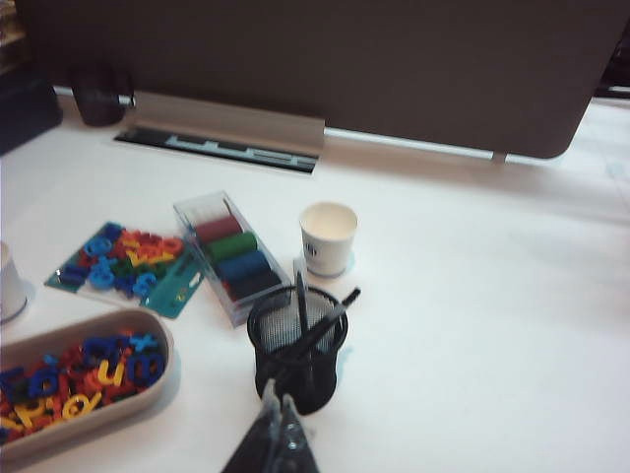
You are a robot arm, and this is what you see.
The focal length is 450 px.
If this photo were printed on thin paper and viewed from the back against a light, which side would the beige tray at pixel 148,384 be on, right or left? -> right
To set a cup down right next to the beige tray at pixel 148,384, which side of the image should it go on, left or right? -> left
